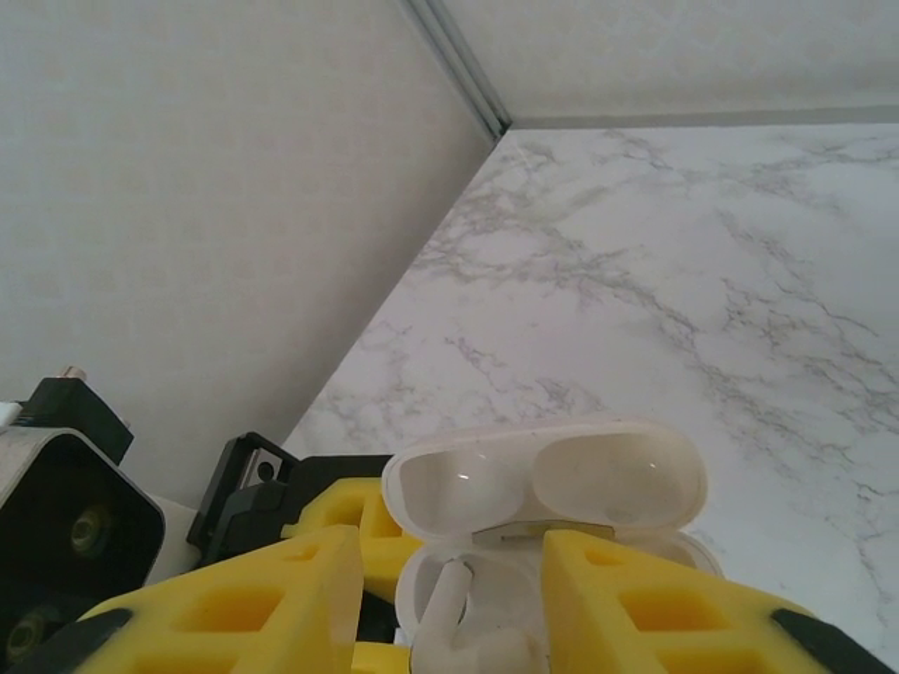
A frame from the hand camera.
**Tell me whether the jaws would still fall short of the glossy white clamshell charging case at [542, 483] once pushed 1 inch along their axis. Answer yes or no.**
No

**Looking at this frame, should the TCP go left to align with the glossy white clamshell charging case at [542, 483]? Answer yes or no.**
No

